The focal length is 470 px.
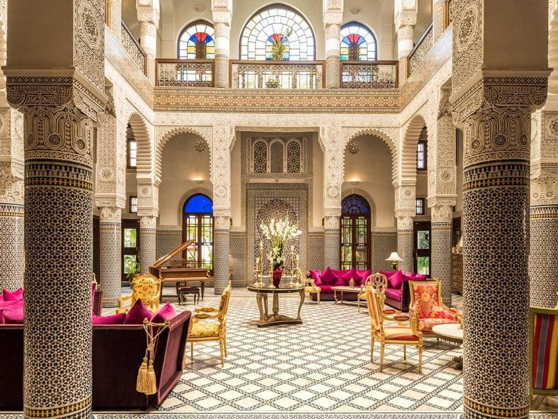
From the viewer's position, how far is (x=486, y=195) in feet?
10.7

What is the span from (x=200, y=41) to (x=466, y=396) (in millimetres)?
12975

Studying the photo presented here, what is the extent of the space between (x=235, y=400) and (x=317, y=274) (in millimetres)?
6873

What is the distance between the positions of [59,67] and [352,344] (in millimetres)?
4867

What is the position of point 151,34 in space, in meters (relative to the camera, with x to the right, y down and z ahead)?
(-3.04, -4.18, 11.27)

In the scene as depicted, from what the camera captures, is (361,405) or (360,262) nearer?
(361,405)

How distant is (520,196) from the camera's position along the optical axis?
321 centimetres

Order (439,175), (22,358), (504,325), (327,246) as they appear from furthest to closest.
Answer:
(327,246) → (439,175) → (22,358) → (504,325)

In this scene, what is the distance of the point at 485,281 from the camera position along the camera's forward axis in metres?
3.22

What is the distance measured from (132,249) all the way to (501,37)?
12.4 metres

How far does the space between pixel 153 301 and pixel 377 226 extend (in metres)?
8.54

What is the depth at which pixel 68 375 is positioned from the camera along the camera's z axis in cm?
319

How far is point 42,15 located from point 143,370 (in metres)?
2.69

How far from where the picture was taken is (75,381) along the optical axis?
3.23m

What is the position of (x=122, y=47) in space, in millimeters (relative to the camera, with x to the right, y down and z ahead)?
(-3087, -3209, 9319)

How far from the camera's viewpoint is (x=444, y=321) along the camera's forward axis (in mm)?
5817

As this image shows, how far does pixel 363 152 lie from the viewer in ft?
45.7

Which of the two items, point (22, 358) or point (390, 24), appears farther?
point (390, 24)

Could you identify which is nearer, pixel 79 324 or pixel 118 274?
pixel 79 324

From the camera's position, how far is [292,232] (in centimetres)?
837

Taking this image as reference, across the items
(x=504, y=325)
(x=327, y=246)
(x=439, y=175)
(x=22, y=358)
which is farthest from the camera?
(x=327, y=246)

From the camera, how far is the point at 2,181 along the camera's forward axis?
6.98 m

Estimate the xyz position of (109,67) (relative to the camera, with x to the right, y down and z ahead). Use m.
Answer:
(-3.11, -2.60, 8.64)
